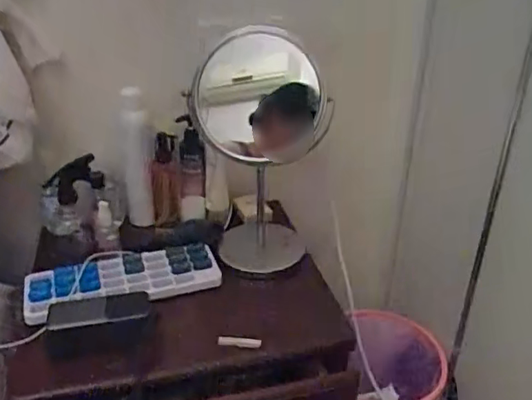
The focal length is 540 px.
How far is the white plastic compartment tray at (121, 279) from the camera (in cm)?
82.0
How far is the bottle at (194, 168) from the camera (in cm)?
94.3
